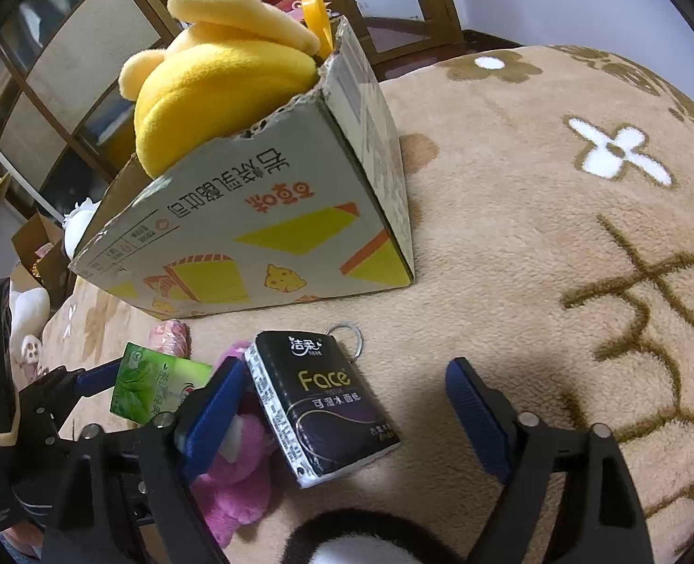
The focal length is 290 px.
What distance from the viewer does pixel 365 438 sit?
9.4cm

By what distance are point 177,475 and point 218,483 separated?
6.0cm

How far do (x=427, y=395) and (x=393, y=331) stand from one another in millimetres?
37

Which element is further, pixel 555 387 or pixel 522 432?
pixel 555 387

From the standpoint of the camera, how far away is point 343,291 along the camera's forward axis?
6.19 inches

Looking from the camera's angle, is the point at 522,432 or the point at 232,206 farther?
the point at 232,206

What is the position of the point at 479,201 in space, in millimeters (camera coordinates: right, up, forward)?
(79, 48, 154)

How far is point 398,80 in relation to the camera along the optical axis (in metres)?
0.266

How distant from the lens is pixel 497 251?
0.135 m

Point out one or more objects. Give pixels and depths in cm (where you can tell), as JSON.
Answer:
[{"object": "black tissue pack", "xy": [324, 402], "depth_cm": 9.8}, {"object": "key ring", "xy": [345, 334]}, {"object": "blanket", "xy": [532, 207], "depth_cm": 13.6}]

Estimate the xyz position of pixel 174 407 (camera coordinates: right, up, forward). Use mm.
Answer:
(-101, -73, 134)

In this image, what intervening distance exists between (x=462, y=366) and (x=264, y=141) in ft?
0.332

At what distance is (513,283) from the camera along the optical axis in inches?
4.89

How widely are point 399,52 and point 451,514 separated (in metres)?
2.102

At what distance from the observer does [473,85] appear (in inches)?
8.32

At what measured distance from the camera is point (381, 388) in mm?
130

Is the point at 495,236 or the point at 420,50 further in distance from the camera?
the point at 420,50

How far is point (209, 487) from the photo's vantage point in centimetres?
9.2
